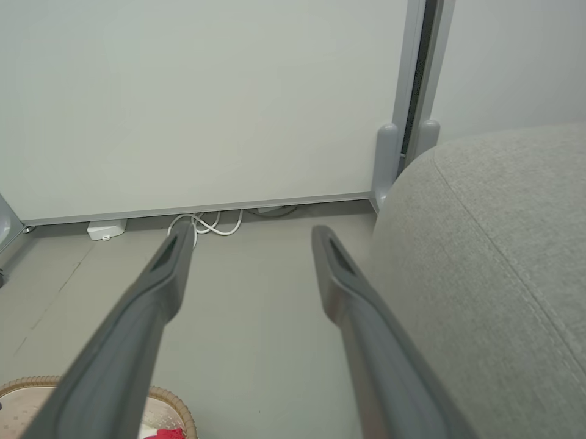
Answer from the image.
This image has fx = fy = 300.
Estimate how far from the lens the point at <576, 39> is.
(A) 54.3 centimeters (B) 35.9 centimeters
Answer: A
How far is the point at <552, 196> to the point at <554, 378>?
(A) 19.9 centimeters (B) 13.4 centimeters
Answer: B
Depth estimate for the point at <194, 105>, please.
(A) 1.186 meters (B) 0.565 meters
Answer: B
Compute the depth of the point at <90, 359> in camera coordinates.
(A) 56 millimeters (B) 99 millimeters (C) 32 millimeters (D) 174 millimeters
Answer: A
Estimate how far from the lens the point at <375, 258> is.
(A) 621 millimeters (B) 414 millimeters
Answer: B
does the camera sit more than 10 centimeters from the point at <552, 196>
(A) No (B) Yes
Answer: B
